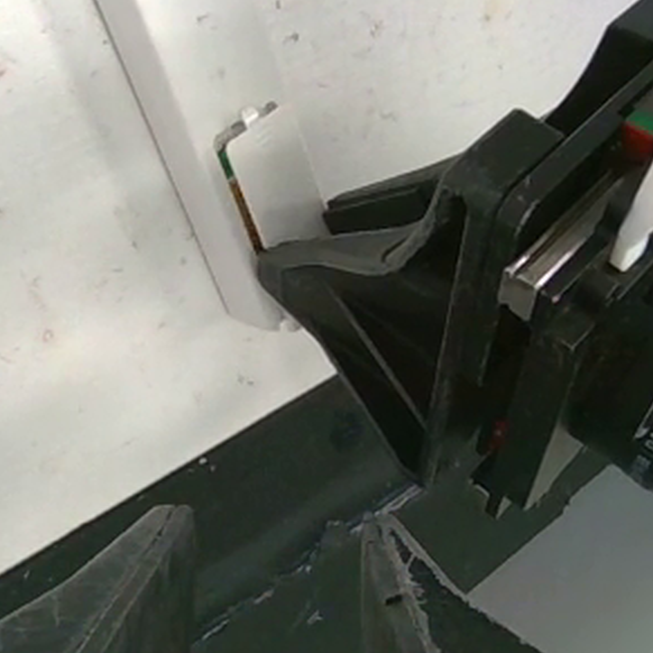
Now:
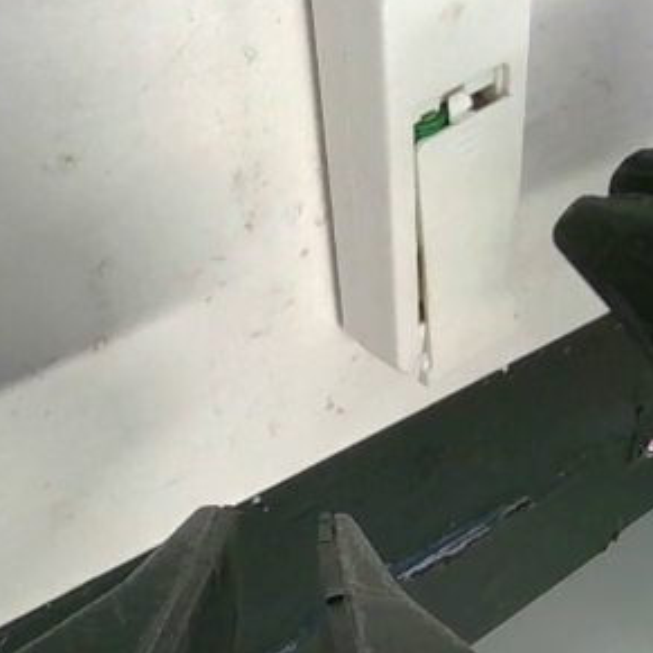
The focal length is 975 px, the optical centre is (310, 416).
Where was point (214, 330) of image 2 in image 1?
[130, 323]
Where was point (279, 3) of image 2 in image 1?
[115, 96]
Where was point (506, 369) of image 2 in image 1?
hidden
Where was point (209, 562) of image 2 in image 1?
on the gripper
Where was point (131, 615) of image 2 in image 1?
on the gripper
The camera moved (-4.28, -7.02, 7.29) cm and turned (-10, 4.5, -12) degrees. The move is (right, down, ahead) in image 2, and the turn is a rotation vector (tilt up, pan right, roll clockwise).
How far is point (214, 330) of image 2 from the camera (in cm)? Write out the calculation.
Same point in image 1: (130, 323)
Lens distortion: small
With the camera's turn undone = (130, 323) rotated by (10, -4.5, 12) degrees = (85, 98)
Shift in y = 98 - 330 = -232 px
Pixels from centre = 98 - 416 = -318 px
Depth = (focal length × move down - pixels from centre × move ahead) / shift = (975 × (-7.02) - (-318) × 7.29) / (-232) = (-6844.5 - (-2318.22)) / (-232) = -4526.28 / (-232) = 19.5 cm
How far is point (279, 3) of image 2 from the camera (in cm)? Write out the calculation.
Same point in image 1: (115, 96)
Lens distortion: small
With the camera's turn undone = (115, 96) rotated by (10, -4.5, 12) degrees = (112, -159)
Shift in x = 112 - 279 = -167 px
Pixels from centre = 112 - 310 = -198 px
Depth = (focal length × move right - pixels from centre × move ahead) / shift = (975 × (-4.28) - (-198) × 7.29) / (-167) = (-4173 - (-1443.42)) / (-167) = -2729.58 / (-167) = 16.3 cm
